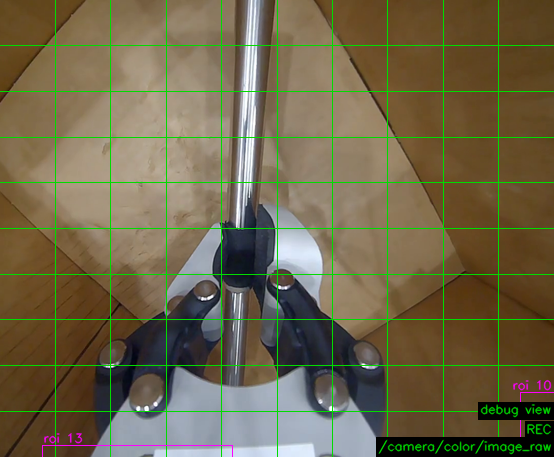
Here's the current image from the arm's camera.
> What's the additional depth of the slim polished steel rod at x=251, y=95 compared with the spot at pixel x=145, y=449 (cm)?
about 3.6 cm
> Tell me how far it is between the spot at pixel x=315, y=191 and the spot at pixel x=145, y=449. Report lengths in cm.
about 14.4 cm
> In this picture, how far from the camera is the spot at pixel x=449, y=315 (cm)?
about 18.8 cm
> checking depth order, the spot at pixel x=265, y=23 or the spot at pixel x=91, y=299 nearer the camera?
the spot at pixel x=265, y=23
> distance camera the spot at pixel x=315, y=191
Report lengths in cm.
about 16.6 cm
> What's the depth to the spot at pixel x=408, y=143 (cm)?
about 15.3 cm
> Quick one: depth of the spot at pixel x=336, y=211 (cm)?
about 17.3 cm
